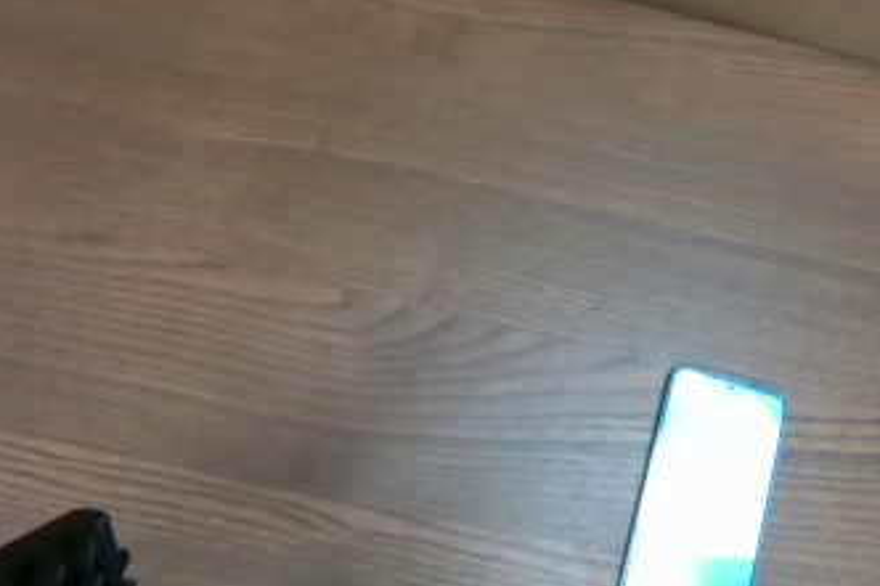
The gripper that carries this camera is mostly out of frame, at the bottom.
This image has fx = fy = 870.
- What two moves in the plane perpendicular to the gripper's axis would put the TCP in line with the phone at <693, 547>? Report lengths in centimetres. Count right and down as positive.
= [+8.6, +30.1]
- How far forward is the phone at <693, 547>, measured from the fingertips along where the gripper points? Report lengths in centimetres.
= 30.7
